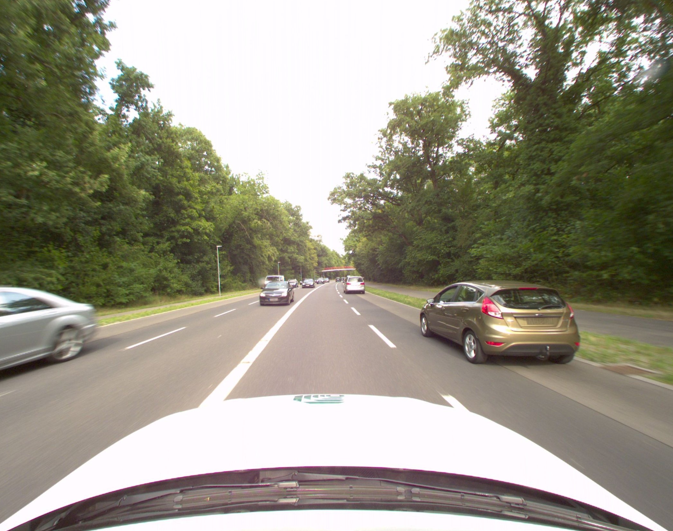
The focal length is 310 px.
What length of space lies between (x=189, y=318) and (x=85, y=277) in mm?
10175

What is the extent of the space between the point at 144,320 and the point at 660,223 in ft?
60.7

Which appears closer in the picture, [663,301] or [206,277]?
[663,301]

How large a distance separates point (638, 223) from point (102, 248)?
97.1ft

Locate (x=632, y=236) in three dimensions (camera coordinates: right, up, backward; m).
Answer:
(10.55, 1.00, -12.04)

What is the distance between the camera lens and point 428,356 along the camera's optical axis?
611cm

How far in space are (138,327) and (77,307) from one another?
4.25m

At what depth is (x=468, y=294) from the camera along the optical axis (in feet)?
20.0

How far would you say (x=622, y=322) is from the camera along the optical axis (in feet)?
30.9

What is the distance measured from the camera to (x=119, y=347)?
271 inches

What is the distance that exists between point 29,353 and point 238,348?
3.55 m

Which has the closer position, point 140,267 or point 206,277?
point 140,267

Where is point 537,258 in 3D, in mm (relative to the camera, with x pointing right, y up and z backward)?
(10225, 346, -16885)

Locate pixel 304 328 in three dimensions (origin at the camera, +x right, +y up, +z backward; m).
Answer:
(-1.00, -1.90, -9.40)

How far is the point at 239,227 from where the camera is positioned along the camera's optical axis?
3956cm

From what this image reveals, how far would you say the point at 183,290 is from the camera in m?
28.5

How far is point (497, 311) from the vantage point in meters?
5.02

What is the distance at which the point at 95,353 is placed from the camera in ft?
20.5

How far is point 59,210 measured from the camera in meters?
14.3

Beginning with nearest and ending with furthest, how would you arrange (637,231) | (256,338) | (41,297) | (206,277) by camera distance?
(41,297) → (256,338) → (637,231) → (206,277)

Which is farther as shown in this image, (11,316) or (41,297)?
(41,297)

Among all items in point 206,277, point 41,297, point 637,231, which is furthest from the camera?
point 206,277

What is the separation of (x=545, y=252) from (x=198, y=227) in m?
27.7
